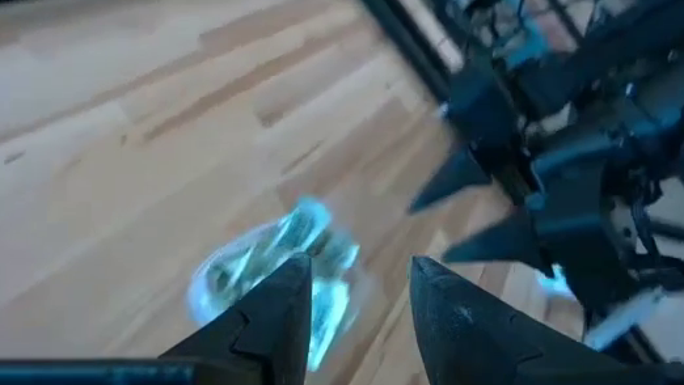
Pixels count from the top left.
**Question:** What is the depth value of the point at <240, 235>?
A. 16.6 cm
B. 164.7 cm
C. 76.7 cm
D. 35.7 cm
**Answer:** D. 35.7 cm

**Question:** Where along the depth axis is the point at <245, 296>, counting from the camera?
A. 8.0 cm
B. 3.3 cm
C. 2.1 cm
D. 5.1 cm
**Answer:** A. 8.0 cm

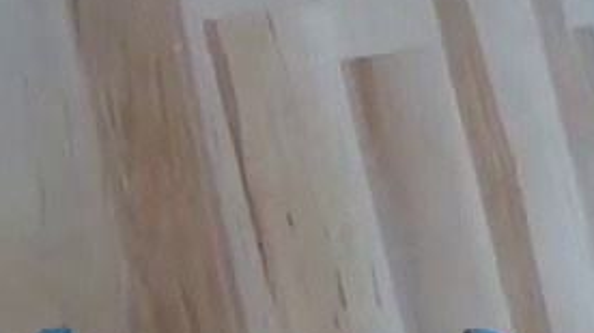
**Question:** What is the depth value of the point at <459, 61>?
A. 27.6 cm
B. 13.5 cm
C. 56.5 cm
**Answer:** A. 27.6 cm

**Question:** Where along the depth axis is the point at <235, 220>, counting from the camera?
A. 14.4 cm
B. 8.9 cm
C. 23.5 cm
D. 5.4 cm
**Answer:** C. 23.5 cm

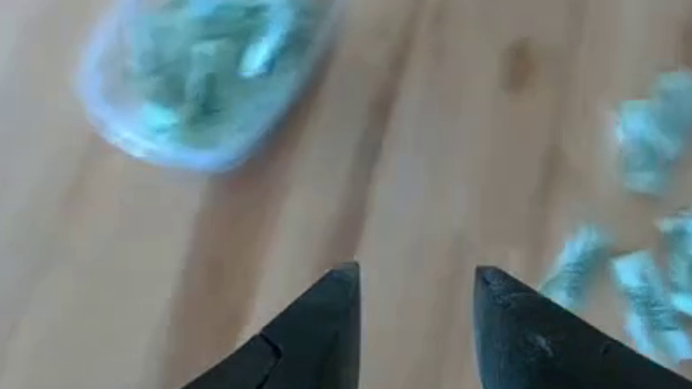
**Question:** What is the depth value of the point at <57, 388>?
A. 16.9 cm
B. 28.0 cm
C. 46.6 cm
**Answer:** B. 28.0 cm

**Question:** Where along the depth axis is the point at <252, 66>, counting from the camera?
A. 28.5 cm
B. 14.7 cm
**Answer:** A. 28.5 cm

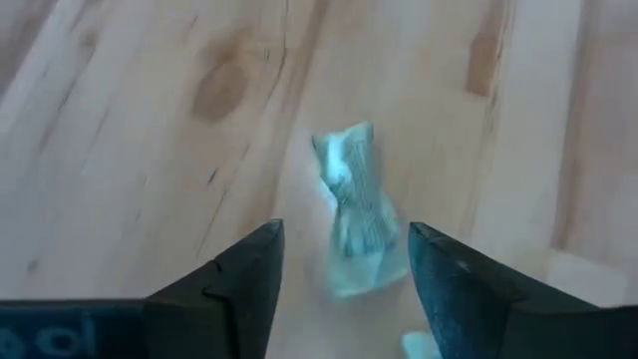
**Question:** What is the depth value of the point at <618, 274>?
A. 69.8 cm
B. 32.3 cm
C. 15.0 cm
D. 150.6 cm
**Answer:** C. 15.0 cm

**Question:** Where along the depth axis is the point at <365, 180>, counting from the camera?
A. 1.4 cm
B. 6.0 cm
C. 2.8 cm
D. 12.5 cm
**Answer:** D. 12.5 cm

